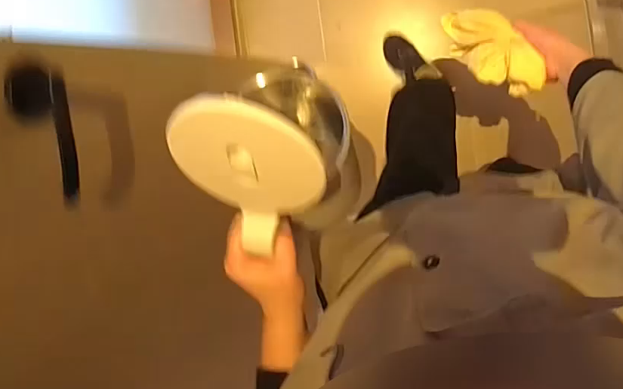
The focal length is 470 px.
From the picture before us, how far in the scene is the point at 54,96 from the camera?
375mm

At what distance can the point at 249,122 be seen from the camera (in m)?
0.32

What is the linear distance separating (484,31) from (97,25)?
0.69 meters

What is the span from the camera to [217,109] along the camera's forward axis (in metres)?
0.32

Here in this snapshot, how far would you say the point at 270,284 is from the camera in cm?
43.2

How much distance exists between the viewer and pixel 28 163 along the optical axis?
0.38 meters

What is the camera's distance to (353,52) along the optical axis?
4.114 feet

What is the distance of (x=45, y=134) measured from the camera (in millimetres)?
383

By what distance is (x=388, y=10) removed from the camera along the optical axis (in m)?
1.21

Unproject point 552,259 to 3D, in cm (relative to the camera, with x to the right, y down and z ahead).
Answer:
(14.1, 4.3, 24.8)

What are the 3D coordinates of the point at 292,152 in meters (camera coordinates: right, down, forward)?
(-0.013, -0.030, 0.332)

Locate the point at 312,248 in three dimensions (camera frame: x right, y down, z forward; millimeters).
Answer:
(0, 77, 656)

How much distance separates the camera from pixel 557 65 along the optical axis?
20.14 inches
